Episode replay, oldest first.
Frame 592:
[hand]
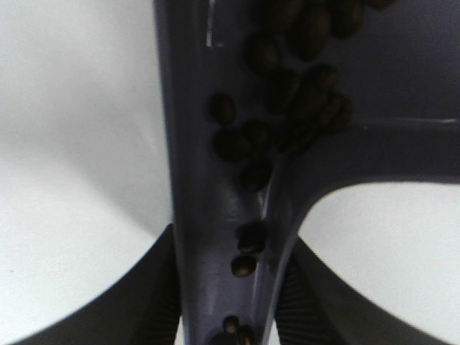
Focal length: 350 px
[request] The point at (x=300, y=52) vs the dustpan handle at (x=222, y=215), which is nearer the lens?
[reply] The point at (x=300, y=52) is closer.
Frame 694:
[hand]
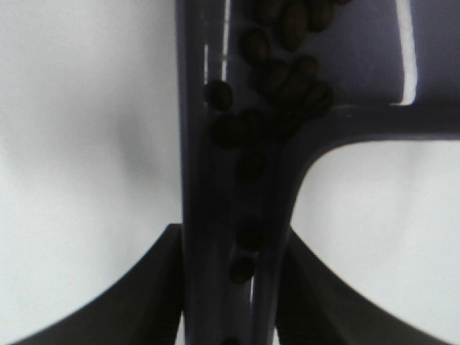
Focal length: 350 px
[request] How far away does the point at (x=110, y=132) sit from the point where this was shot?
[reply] The point at (x=110, y=132) sits about 13.8 cm away.
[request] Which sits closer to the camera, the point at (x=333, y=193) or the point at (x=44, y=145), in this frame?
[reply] The point at (x=44, y=145) is closer to the camera.
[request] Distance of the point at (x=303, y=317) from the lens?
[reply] 8.0 cm, roughly.
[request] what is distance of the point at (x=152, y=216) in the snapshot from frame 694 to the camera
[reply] I'd say 15.9 cm.
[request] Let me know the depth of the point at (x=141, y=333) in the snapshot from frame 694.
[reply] Maybe 6.2 cm.
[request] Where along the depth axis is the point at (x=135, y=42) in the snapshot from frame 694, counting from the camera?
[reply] About 12.3 cm.
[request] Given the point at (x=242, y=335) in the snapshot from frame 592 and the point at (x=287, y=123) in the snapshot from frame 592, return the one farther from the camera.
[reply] The point at (x=242, y=335) in the snapshot from frame 592 is the farther one.
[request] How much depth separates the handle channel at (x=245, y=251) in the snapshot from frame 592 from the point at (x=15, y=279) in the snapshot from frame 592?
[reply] The gap is 2.9 cm.
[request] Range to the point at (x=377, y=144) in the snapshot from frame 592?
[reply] It's about 9.8 cm away.
